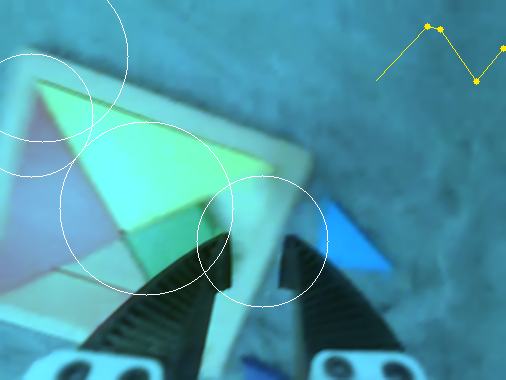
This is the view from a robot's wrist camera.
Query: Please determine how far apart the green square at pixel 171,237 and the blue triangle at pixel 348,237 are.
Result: My estimate is 8.1 cm.
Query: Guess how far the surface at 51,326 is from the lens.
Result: About 17.5 cm.
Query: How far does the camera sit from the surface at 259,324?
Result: That's 18.2 cm.
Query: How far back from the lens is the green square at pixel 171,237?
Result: The depth is 16.2 cm.
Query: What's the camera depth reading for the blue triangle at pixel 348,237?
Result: Estimated at 16.6 cm.
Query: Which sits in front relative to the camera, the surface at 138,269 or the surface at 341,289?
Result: The nearer one is the surface at 341,289.
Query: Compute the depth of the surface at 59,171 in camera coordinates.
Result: The camera is 15.6 cm from the surface at 59,171.
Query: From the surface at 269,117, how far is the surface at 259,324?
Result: roughly 10.4 cm
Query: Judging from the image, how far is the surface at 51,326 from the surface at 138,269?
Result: It's about 5.3 cm.
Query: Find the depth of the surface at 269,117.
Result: Roughly 15.4 cm.
